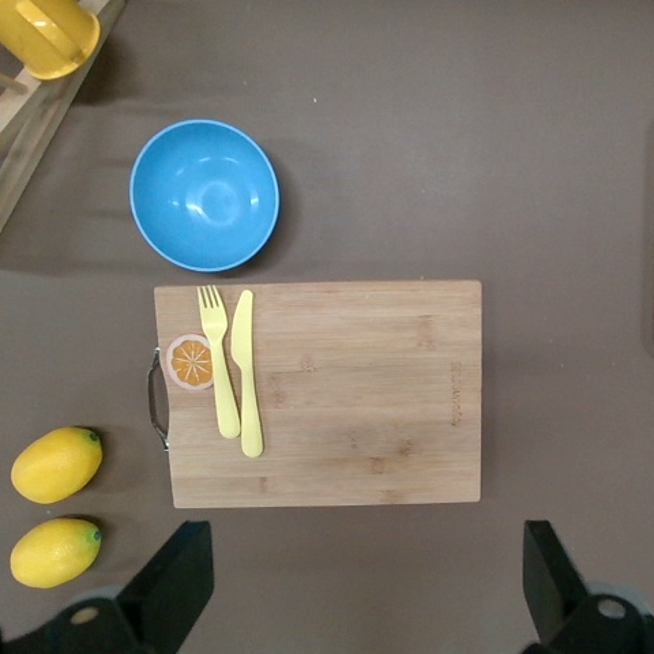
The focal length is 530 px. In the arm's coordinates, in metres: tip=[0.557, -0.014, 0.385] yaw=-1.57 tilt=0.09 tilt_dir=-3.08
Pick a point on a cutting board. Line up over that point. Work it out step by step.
Cutting board: at (368, 367)
Where the gripper would land: (389, 327)
Offset right in the picture: about -0.023 m
Offset up in the picture: about -0.041 m
Picture right, in the arm's axes = (cos(yaw), sin(yaw)) = (cos(-1.57), sin(-1.57)) = (0.001, -1.000)
Picture up, in the arm's axes = (-sin(yaw), cos(yaw)) = (1.000, 0.001)
Move = offset right * picture right + offset up * picture up = -0.023 * (0.001, -1.000) + (-0.041) * (1.000, 0.001) = (-0.041, 0.023) m
Goal = tip + move = (0.557, -0.014) + (-0.041, 0.023) = (0.516, 0.009) m
Distance to move = sqrt((-0.041)^2 + 0.023^2) = 0.047 m
Already lined up (within 0.02 m)? 0.047 >= 0.02, so no
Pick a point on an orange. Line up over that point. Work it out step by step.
Orange: at (187, 360)
Where the gripper would land: (389, 327)
Offset right in the picture: about -0.207 m
Offset up in the picture: about -0.028 m
Picture right, in the arm's axes = (cos(yaw), sin(yaw)) = (cos(-1.57), sin(-1.57)) = (0.001, -1.000)
Picture up, in the arm's axes = (-sin(yaw), cos(yaw)) = (1.000, 0.001)
Move = offset right * picture right + offset up * picture up = -0.207 * (0.001, -1.000) + (-0.028) * (1.000, 0.001) = (-0.028, 0.207) m
Goal = tip + move = (0.557, -0.014) + (-0.028, 0.207) = (0.529, 0.193) m
Distance to move = sqrt((-0.028)^2 + 0.207^2) = 0.209 m
Already lined up (within 0.02 m)? 0.209 >= 0.02, so no
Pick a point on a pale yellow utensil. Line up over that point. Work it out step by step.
Pale yellow utensil: at (214, 320)
Where the gripper would land: (389, 327)
Offset right in the picture: about -0.176 m
Offset up in the picture: about 0.012 m
Picture right, in the arm's axes = (cos(yaw), sin(yaw)) = (cos(-1.57), sin(-1.57)) = (0.001, -1.000)
Picture up, in the arm's axes = (-sin(yaw), cos(yaw)) = (1.000, 0.001)
Move = offset right * picture right + offset up * picture up = -0.176 * (0.001, -1.000) + 0.012 * (1.000, 0.001) = (0.012, 0.176) m
Goal = tip + move = (0.557, -0.014) + (0.012, 0.176) = (0.569, 0.162) m
Distance to move = sqrt(0.012^2 + 0.176^2) = 0.176 m
Already lined up (within 0.02 m)? 0.176 >= 0.02, so no
